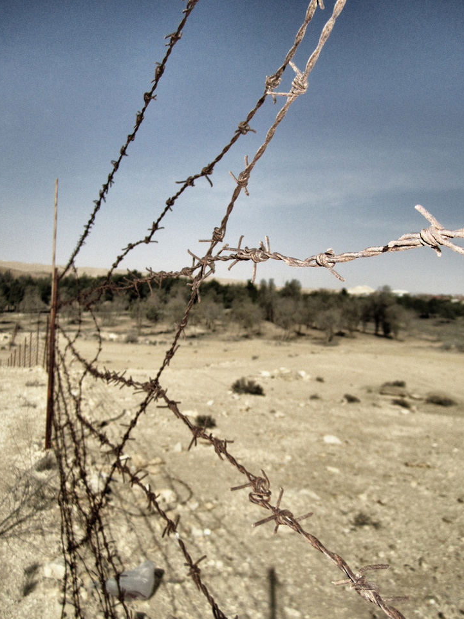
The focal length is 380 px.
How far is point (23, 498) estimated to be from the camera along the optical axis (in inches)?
128

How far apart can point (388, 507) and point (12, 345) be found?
17.8ft

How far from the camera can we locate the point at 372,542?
3.81 metres

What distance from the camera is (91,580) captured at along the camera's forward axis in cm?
263

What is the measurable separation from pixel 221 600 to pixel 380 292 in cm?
3668

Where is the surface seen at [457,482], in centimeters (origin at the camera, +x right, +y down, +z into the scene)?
(335, 258, 550)

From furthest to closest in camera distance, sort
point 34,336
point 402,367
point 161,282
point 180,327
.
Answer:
1. point 402,367
2. point 34,336
3. point 161,282
4. point 180,327

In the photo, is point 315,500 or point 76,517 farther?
point 315,500

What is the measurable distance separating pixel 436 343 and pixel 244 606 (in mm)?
32721

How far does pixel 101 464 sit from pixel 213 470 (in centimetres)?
149

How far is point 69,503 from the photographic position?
3395mm

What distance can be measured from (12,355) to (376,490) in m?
5.66

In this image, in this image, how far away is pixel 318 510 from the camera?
4.41 m

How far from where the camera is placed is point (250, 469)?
17.9 feet

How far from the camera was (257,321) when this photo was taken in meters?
31.3

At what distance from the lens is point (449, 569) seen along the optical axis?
3456 millimetres

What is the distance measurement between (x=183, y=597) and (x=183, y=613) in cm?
15

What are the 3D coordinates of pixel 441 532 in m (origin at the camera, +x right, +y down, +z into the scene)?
(2.32, 2.48, 4.09)

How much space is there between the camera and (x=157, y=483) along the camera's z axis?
456 cm

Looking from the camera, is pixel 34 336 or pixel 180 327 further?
pixel 34 336

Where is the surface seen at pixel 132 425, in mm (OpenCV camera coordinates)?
(-479, 566, 1849)

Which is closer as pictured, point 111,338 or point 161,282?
point 161,282

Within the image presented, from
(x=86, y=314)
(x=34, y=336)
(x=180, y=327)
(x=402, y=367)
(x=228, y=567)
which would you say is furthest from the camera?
(x=86, y=314)
